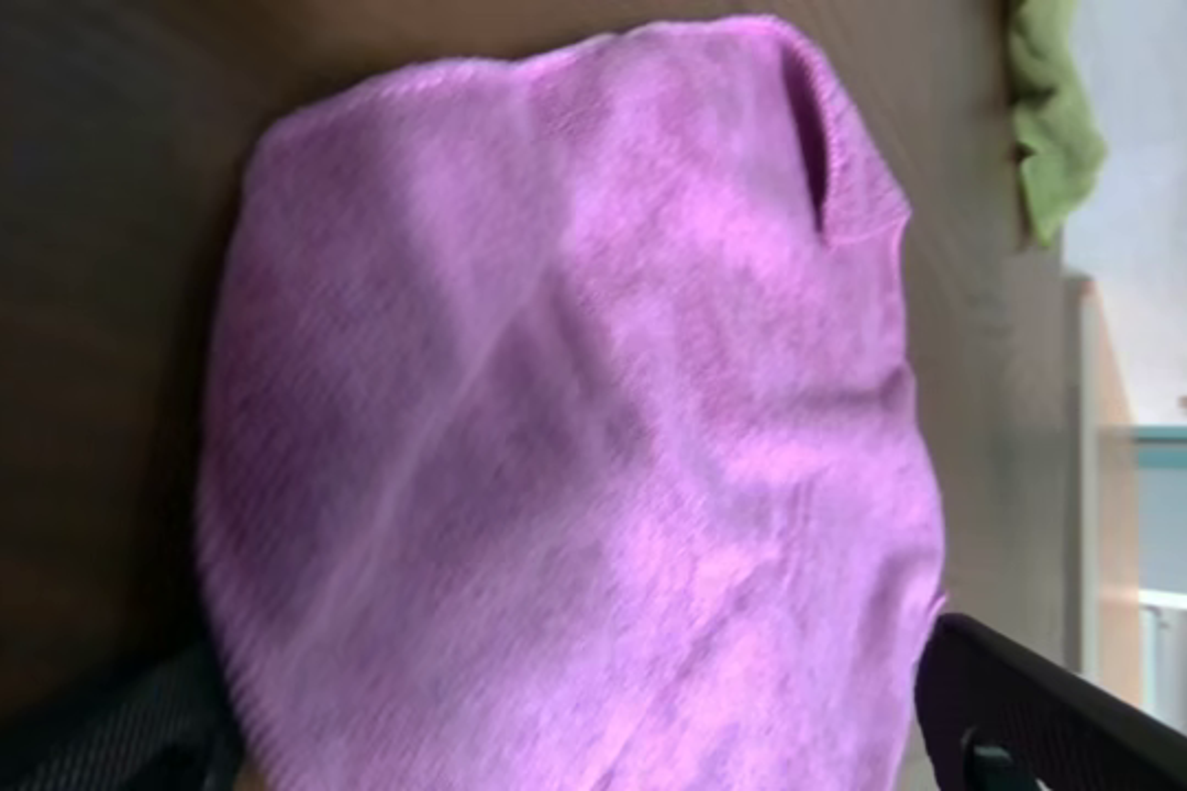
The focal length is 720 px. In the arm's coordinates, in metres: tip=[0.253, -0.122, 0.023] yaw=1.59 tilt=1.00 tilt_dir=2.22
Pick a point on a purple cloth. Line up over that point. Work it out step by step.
Purple cloth: at (572, 519)
Going straight down, the gripper lands at: (410, 608)
Error right in the picture ≈ 0.040 m
Error up in the picture ≈ 0.011 m
Picture right, in the arm's axes = (cos(yaw), sin(yaw)) = (cos(1.59), sin(1.59)) = (-0.019, 1.000)
Picture up, in the arm's axes = (-sin(yaw), cos(yaw)) = (-1.000, -0.019)
Move = error right × picture right + error up × picture up = 0.040 × (-0.019, 1.000) + 0.011 × (-1.000, -0.019) = (-0.012, 0.040) m
Target = tip + move = (0.253, -0.122) + (-0.012, 0.040) = (0.241, -0.082) m
Length of the move = √((-0.012)² + 0.040²) = 0.042 m
Lined up before the move (within 0.02 m)? 0.042 ≥ 0.02, so no
